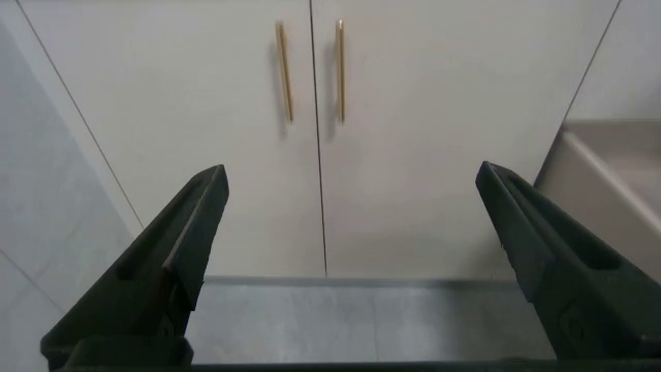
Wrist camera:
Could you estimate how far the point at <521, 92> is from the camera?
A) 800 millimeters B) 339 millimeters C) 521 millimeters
C
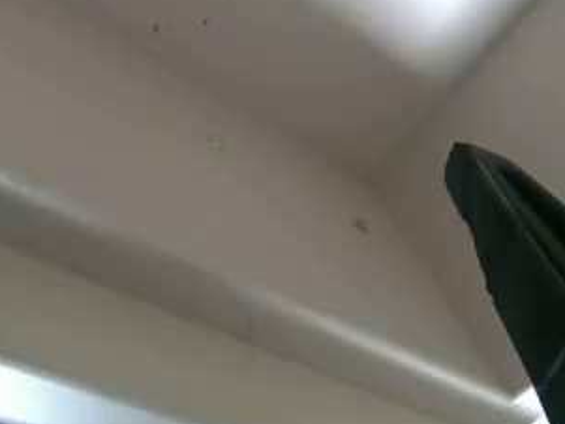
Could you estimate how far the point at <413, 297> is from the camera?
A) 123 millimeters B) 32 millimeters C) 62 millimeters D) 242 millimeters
D
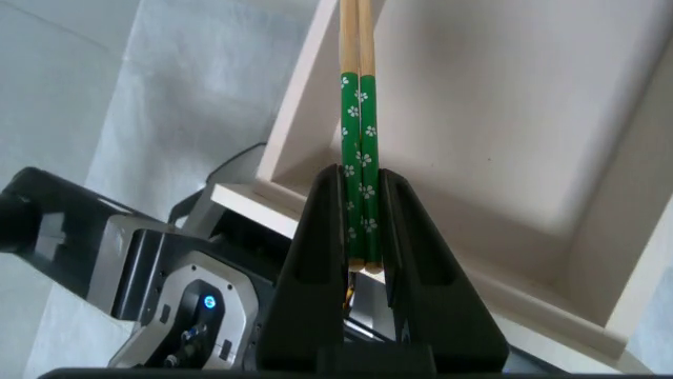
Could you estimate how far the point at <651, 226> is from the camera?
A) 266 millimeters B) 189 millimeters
A
